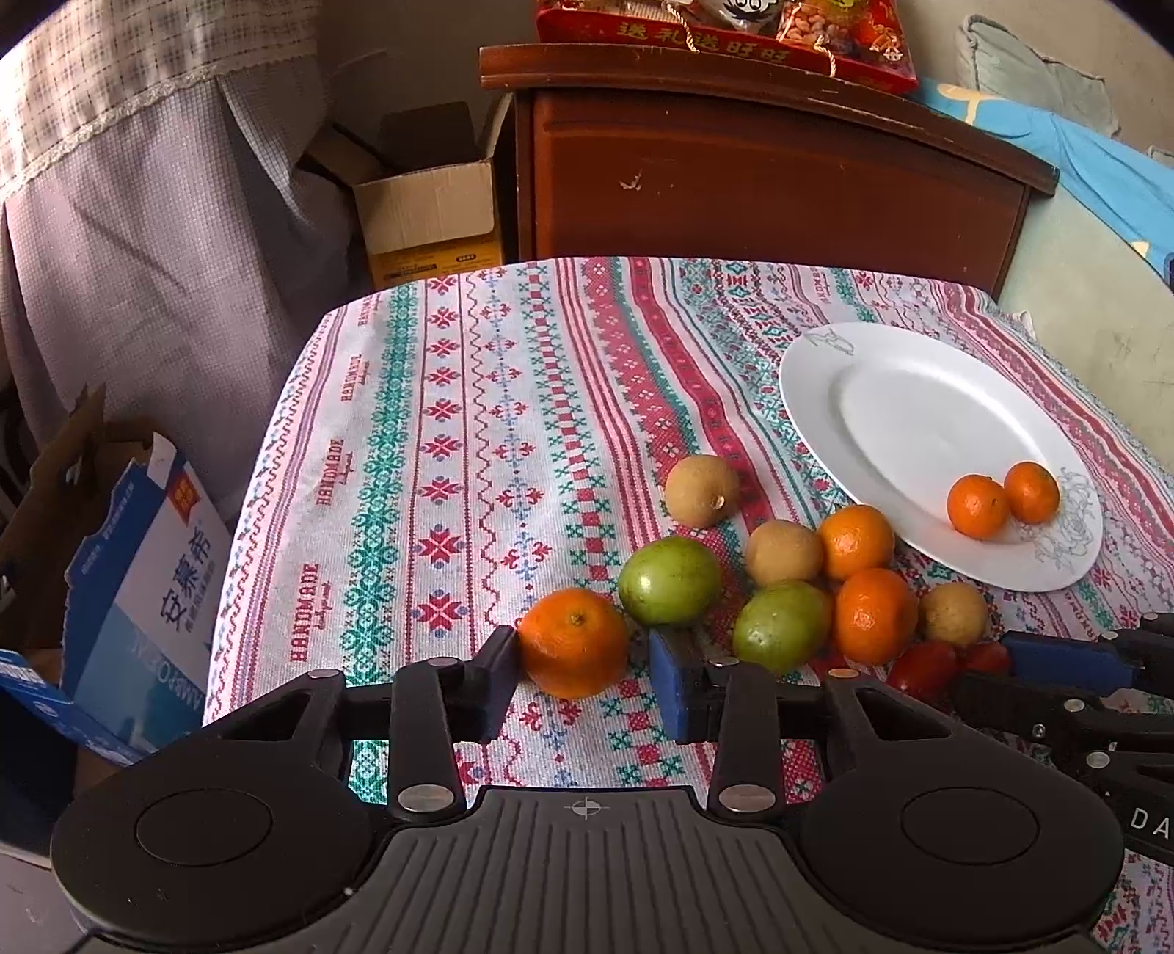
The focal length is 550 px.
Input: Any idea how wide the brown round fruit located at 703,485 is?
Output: Roughly 2.8cm
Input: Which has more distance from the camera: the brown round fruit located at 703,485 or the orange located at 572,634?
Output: The brown round fruit
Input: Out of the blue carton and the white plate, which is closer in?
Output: The white plate
